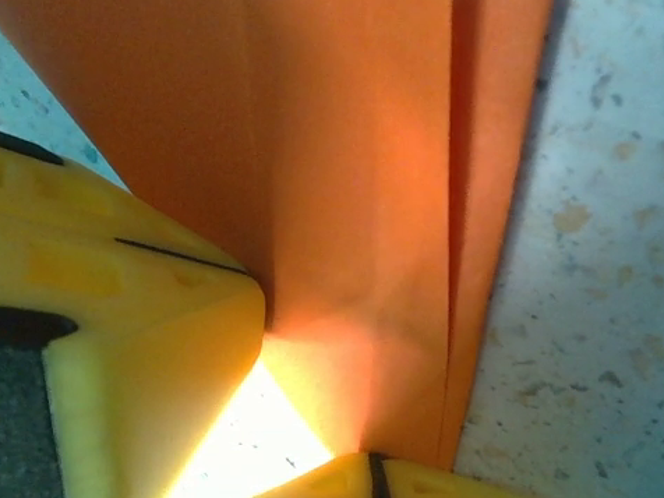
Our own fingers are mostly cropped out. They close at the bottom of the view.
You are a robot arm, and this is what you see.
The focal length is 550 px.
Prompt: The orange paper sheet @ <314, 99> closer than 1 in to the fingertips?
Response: no

